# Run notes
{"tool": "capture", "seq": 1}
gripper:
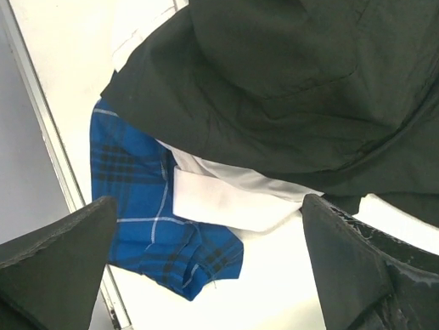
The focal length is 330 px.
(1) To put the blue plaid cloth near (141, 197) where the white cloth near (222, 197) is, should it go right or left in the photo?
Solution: right
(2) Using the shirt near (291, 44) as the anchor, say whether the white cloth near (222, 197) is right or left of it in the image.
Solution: left
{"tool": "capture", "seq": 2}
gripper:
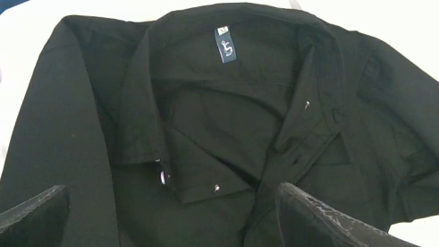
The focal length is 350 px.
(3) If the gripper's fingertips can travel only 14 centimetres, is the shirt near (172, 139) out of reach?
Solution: Yes.
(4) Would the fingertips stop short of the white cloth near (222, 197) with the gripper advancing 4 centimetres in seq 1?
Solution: Yes.
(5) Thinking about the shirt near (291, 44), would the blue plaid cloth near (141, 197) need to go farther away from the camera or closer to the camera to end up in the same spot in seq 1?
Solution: closer
